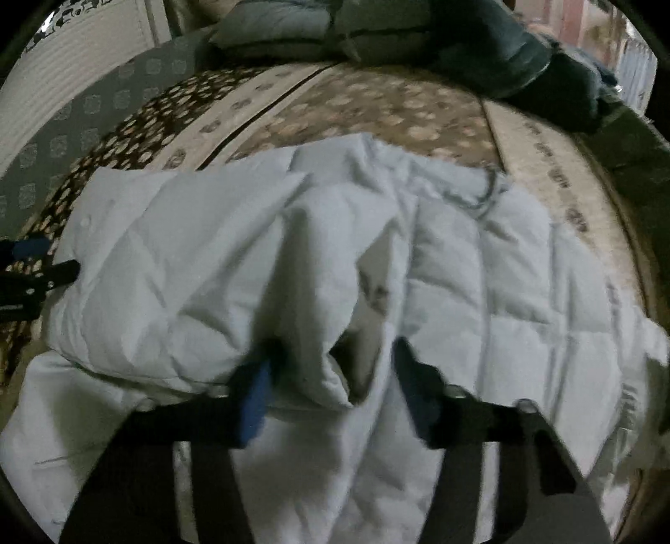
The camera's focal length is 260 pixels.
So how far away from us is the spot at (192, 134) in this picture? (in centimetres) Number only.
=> 39
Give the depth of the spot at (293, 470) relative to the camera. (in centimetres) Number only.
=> 10
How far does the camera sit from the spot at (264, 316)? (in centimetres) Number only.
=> 12
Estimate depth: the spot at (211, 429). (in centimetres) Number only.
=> 6
